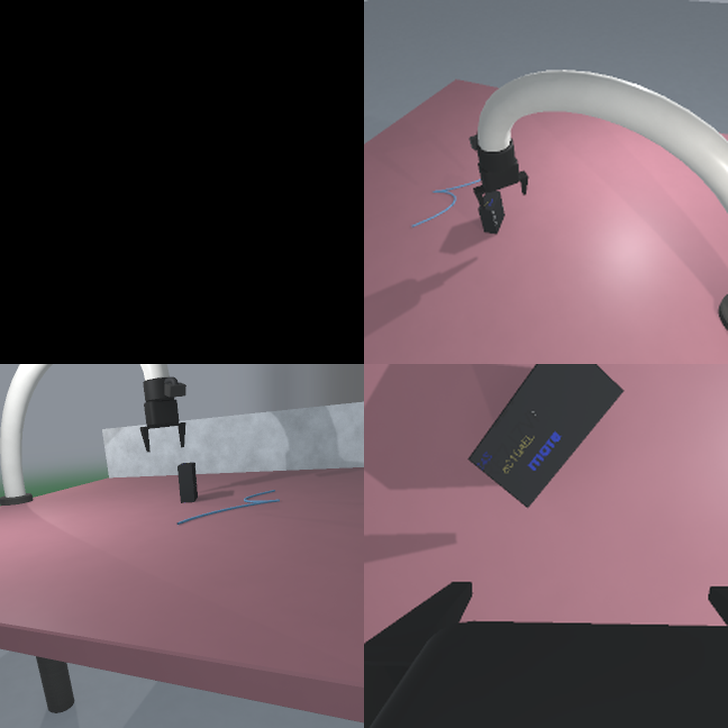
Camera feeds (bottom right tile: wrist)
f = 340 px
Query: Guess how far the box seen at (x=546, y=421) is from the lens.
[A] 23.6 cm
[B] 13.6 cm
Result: [B] 13.6 cm
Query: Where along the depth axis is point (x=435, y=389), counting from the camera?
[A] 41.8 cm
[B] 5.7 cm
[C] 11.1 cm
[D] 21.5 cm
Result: [D] 21.5 cm
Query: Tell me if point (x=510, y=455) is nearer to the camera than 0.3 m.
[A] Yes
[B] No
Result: [A] Yes
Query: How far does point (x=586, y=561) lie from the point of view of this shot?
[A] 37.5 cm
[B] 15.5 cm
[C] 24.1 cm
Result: [C] 24.1 cm
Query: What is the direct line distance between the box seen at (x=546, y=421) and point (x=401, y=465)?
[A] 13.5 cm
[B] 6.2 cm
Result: [A] 13.5 cm
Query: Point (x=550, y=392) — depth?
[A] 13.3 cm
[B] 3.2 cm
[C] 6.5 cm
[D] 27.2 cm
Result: [A] 13.3 cm
